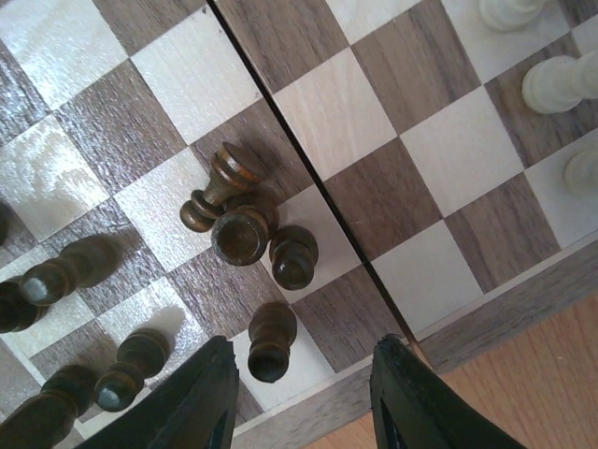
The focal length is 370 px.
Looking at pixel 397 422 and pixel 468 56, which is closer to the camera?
pixel 397 422

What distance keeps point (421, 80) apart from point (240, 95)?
0.182ft

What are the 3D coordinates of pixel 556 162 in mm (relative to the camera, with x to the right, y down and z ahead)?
(82, -20, 116)

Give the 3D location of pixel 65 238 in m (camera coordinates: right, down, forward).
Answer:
(-0.077, 0.005, 0.119)

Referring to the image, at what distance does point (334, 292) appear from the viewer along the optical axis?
123mm

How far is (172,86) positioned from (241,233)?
0.181ft

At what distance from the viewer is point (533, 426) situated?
6.42 inches

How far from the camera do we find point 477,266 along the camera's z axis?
12.2cm

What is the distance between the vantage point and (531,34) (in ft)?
0.36

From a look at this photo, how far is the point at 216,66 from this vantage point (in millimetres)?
109

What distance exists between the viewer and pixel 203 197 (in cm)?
10.8

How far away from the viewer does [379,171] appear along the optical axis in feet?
0.38

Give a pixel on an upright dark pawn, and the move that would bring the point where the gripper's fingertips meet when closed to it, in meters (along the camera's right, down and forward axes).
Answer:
(271, 339), offset (-0.009, -0.001, 0.009)

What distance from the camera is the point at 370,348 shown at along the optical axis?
127 mm

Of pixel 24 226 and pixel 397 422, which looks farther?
pixel 24 226

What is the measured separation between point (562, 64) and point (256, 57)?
86 mm

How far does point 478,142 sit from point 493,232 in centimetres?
3.0

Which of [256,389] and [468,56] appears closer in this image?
[468,56]
